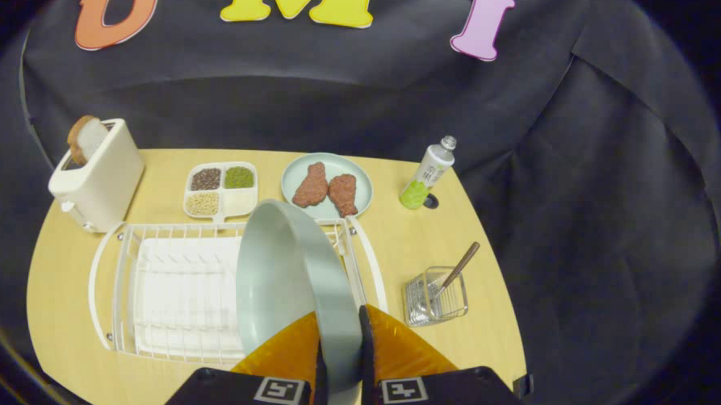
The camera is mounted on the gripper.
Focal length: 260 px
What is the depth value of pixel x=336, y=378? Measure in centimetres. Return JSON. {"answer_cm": 8.1}
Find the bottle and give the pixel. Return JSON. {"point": [428, 173]}
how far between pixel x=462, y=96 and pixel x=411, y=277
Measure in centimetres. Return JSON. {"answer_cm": 61.6}
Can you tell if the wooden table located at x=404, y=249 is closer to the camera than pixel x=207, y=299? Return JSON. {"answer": false}
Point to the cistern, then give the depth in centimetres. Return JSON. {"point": null, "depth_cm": null}
